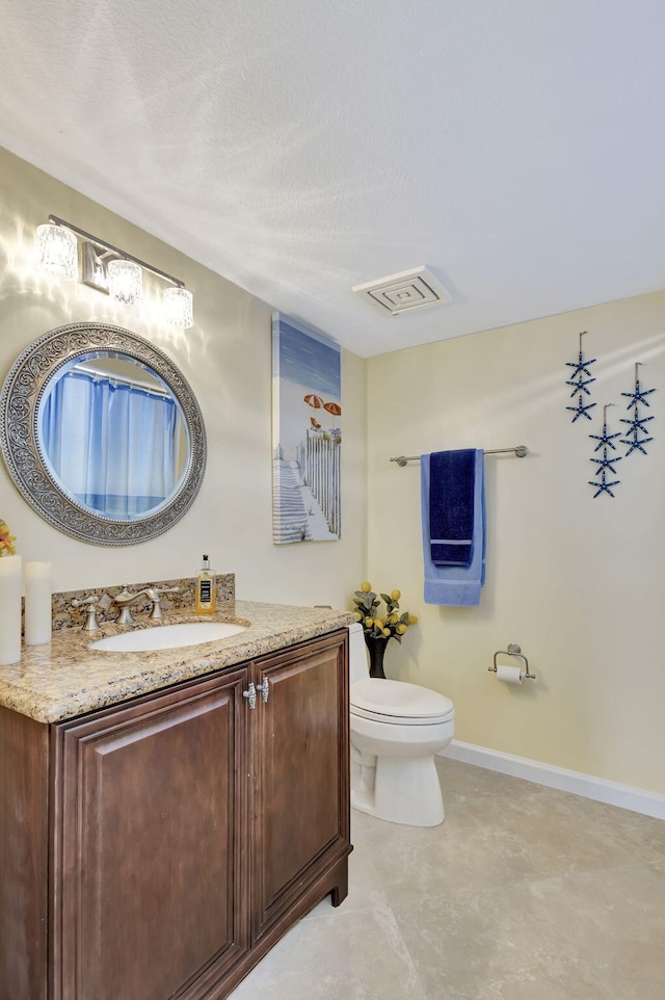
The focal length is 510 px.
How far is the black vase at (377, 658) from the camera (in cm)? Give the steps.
Edges: (376, 637), (373, 678)
Real span ≈ 22.9 cm
Span in pixels = √((376 − 373)² + (678 − 637)²) = 41 px
Distance from the camera = focal length × real span / span in pixels = 510 × 22.9 / 41 = 284.9 cm
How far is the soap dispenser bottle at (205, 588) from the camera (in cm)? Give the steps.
Edges: (205, 554), (205, 615)
Real span ≈ 21.2 cm
Span in pixels = 615 − 554 = 61 px
Distance from the camera = focal length × real span / span in pixels = 510 × 21.2 / 61 = 177.2 cm
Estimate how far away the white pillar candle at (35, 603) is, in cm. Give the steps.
Edges: (38, 561), (37, 645)
Real span ≈ 21.0 cm
Span in pixels = √((38 − 37)² + (645 − 561)²) = 84 px
Distance from the camera = focal length × real span / span in pixels = 510 × 21.0 / 84 = 127.5 cm
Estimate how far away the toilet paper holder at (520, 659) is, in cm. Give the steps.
Edges: (500, 650), (517, 684)
Real span ≈ 18.8 cm
Span in pixels = √((517 − 500)² + (684 − 650)²) = 38 px
Distance from the camera = focal length × real span / span in pixels = 510 × 18.8 / 38 = 252.3 cm
